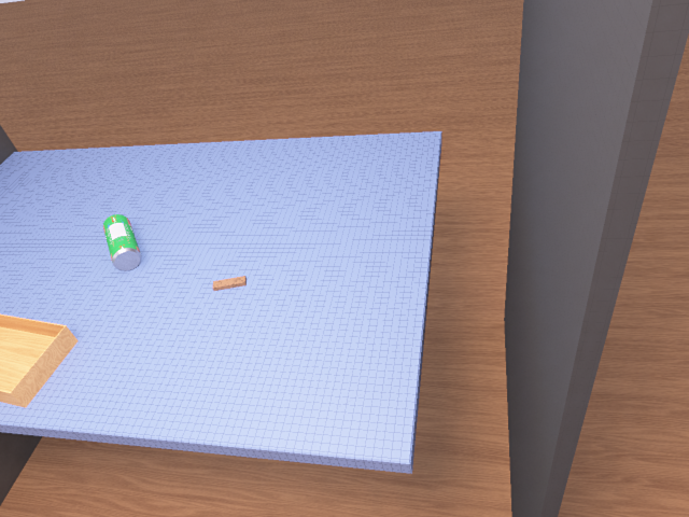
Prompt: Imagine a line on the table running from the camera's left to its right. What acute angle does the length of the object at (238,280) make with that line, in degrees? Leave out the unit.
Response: 5

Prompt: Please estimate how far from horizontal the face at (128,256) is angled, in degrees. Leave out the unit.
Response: 89

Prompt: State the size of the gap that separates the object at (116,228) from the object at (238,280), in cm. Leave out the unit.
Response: 17.2

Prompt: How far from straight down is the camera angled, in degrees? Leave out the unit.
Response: 47

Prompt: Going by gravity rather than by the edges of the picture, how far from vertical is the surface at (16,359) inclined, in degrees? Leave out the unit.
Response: 90

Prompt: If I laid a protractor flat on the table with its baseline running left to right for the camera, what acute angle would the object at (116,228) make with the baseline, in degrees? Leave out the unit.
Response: 63

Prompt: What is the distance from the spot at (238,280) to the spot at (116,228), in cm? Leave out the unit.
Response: 29.3

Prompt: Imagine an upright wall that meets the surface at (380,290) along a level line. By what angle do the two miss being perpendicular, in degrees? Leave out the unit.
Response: 0

